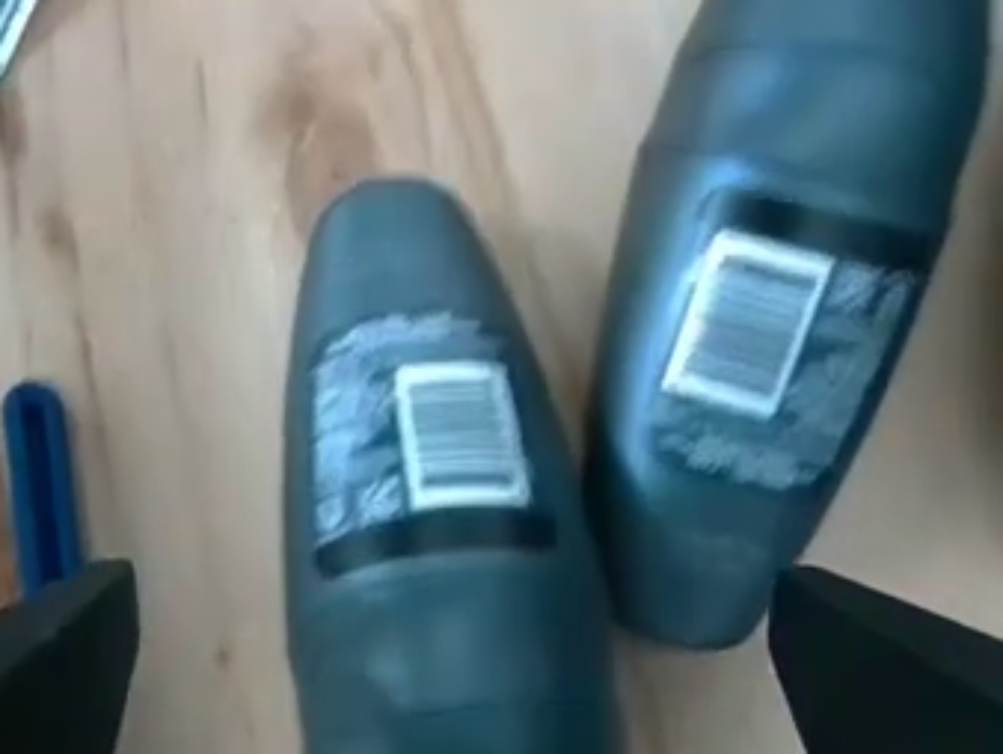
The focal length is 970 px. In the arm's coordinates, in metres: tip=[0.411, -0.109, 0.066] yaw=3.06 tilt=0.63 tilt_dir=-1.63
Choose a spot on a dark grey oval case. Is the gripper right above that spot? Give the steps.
Dark grey oval case: at (437, 654)
Where the gripper would land: (454, 634)
Gap right in the picture ≈ -0.002 m
Gap up in the picture ≈ -0.002 m
Picture right, in the arm's axes = (cos(yaw), sin(yaw)) = (cos(3.06), sin(3.06)) = (-0.997, 0.082)
Picture up, in the arm's axes = (-sin(yaw), cos(yaw)) = (-0.082, -0.997)
Move = gap right · picture right + gap up · picture up = -0.002 · (-0.997, 0.082) + (-0.002) · (-0.082, -0.997) = (0.002, 0.002) m
New position = tip + move = (0.411, -0.109) + (0.002, 0.002) = (0.413, -0.107) m
Length of the move = √(0.002² + 0.002²) = 0.003 m
Lined up (within 0.02 m)? 0.003 < 0.02, so yes
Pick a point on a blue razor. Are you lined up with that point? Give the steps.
Blue razor: at (37, 509)
Where the gripper would land: (454, 634)
Gap right in the picture ≈ -0.065 m
Gap up in the picture ≈ 0.024 m
Picture right, in the arm's axes = (cos(yaw), sin(yaw)) = (cos(3.06), sin(3.06)) = (-0.997, 0.082)
Picture up, in the arm's axes = (-sin(yaw), cos(yaw)) = (-0.082, -0.997)
Move = gap right · picture right + gap up · picture up = -0.065 · (-0.997, 0.082) + 0.024 · (-0.082, -0.997) = (0.063, -0.029) m
New position = tip + move = (0.411, -0.109) + (0.063, -0.029) = (0.474, -0.138) m
Length of the move = √(0.063² + (-0.029)²) = 0.069 m
Lined up (within 0.02 m)? 0.069 ≥ 0.02, so no
